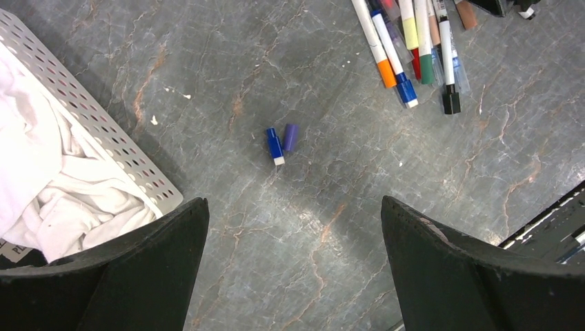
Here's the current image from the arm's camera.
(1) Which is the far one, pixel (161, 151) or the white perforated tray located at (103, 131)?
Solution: pixel (161, 151)
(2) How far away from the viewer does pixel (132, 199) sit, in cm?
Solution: Its depth is about 29.4 cm.
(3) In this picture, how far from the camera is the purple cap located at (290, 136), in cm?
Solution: The depth is 33.4 cm.
